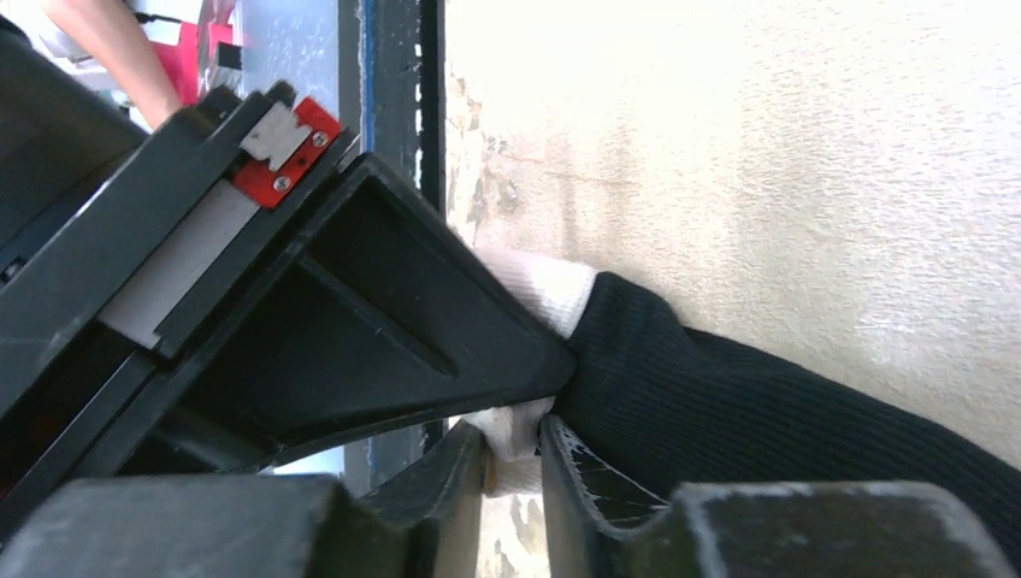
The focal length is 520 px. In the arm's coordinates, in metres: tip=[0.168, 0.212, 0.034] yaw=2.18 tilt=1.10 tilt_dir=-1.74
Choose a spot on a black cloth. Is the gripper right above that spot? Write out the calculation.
Black cloth: at (689, 406)
Where the gripper would land: (511, 424)
Gap right in the image ≈ 0.046 m
Gap up in the image ≈ 0.012 m
Image right, in the arm's axes = (cos(yaw), sin(yaw)) = (cos(2.18), sin(2.18)) = (-0.572, 0.820)
Image up, in the arm's axes = (-sin(yaw), cos(yaw)) = (-0.820, -0.572)
Move = gap right · image right + gap up · image up = 0.046 · (-0.572, 0.820) + 0.012 · (-0.820, -0.572) = (-0.036, 0.031) m
Goal = tip + move = (0.168, 0.212) + (-0.036, 0.031) = (0.132, 0.243) m
Length of the move = √((-0.036)² + 0.031²) = 0.048 m
Lined up (within 0.02 m)? 0.048 ≥ 0.02, so no
